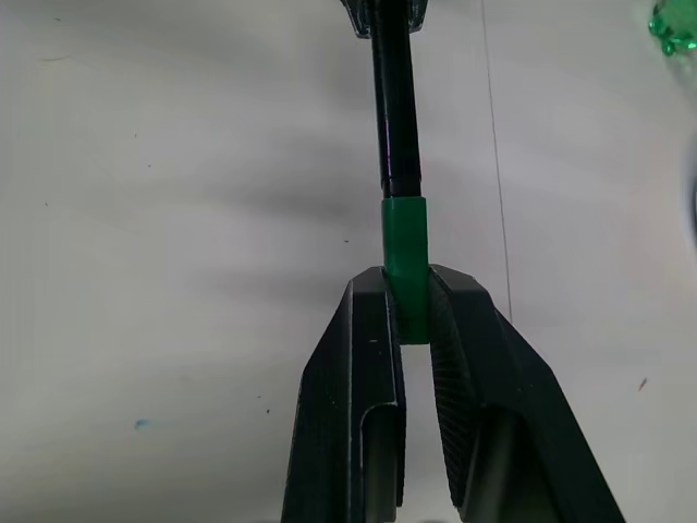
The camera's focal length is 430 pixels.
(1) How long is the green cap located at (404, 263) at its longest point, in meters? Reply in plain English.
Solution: Around 0.032 m, longest side.
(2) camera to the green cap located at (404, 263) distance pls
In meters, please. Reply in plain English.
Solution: Somewhere near 0.094 m.
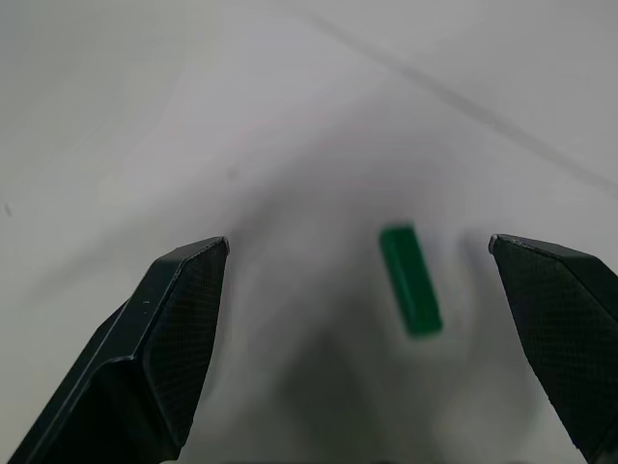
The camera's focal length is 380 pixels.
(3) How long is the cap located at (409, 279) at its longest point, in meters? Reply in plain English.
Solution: Around 0.035 m, longest side.
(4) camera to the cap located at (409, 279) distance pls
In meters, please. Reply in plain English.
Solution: Somewhere near 0.114 m.
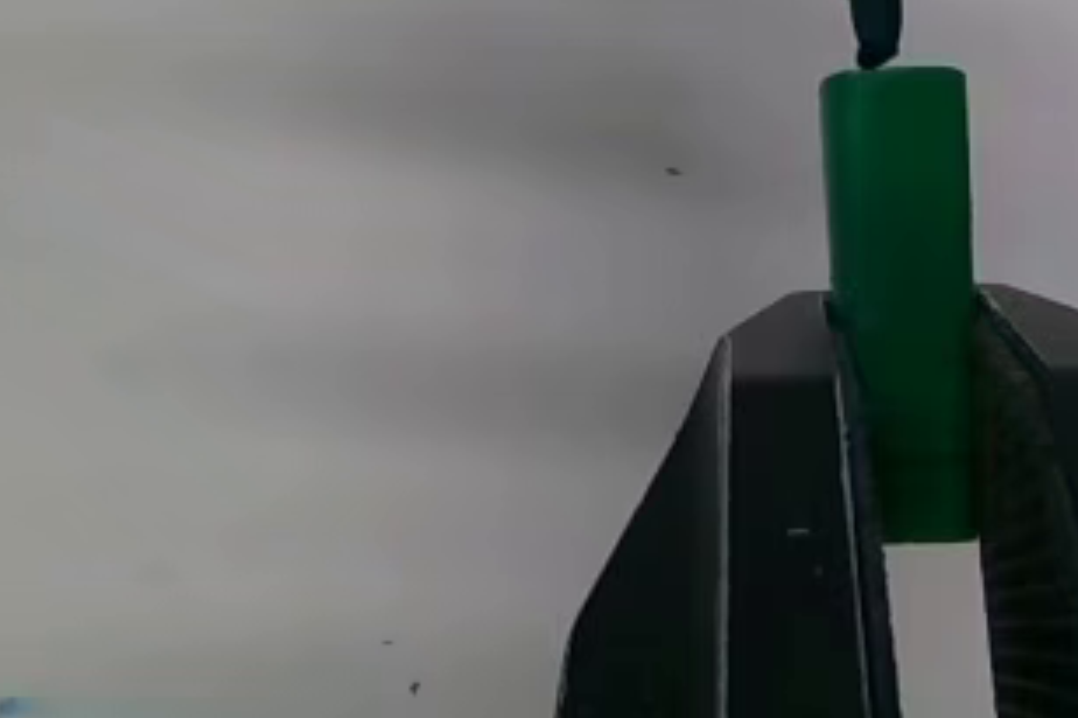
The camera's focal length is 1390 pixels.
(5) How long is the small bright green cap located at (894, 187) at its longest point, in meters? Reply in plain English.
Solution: Around 0.033 m, longest side.
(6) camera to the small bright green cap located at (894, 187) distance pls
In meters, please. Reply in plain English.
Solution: Somewhere near 0.096 m.
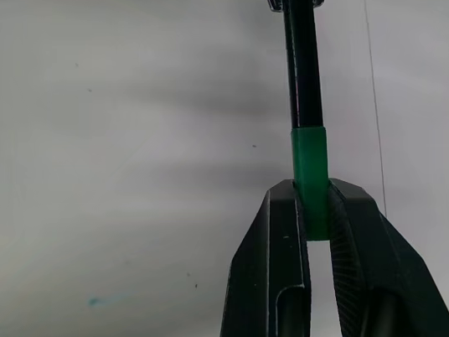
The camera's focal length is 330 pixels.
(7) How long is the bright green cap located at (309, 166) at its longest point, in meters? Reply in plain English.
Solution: Around 0.032 m, longest side.
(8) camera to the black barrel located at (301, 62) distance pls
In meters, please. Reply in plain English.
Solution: Somewhere near 0.099 m.
